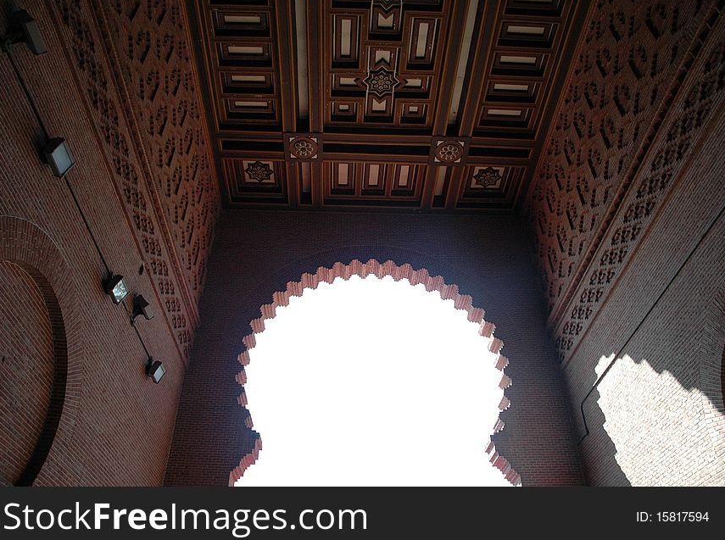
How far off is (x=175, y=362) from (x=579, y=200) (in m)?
5.14

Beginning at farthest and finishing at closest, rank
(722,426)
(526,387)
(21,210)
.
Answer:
(526,387) > (722,426) > (21,210)

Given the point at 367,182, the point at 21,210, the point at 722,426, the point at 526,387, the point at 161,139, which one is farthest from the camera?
the point at 367,182

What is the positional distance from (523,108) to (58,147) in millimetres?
5823

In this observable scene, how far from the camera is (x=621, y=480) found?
19.3ft

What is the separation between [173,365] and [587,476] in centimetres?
482

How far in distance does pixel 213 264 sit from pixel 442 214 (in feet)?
11.4

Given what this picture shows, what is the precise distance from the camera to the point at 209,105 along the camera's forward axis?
24.9 ft

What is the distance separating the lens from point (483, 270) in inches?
331

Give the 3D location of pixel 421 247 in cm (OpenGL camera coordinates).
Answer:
(86, 33, -861)

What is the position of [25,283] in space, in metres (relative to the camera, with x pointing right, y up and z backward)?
(-2.24, -0.09, -3.92)

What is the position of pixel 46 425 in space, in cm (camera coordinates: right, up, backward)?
(-219, -107, -408)

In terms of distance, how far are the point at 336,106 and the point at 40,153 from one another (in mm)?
4543

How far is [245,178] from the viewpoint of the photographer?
8602 mm

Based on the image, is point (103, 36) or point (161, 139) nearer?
point (103, 36)

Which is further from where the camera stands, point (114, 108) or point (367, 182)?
point (367, 182)

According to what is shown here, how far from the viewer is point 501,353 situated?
7.64 meters

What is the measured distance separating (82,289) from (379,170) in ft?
16.4

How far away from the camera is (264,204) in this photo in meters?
8.78

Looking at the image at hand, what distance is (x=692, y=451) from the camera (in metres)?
4.70

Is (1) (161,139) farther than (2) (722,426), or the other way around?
(1) (161,139)

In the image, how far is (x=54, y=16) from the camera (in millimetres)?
4005

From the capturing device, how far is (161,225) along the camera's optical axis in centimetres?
624
